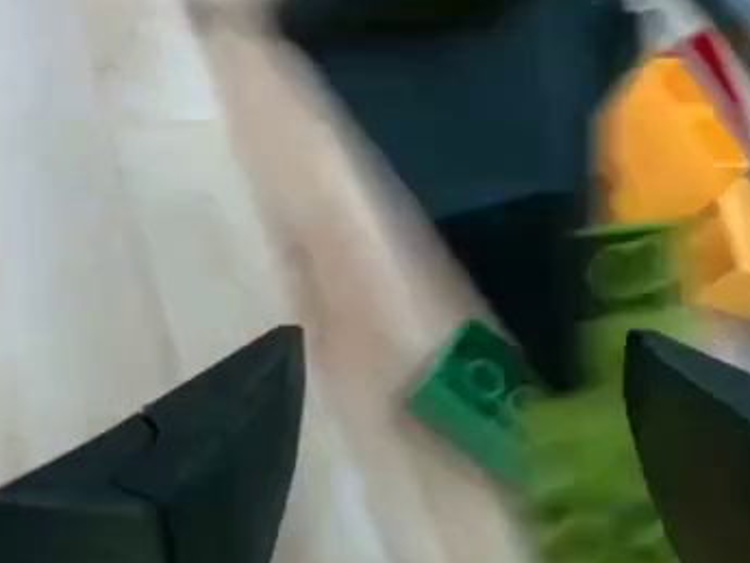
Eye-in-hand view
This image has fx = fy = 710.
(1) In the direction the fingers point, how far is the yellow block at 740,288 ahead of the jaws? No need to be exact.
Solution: 19 centimetres
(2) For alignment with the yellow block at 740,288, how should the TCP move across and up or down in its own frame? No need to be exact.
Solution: right by 14 centimetres, then down by 8 centimetres
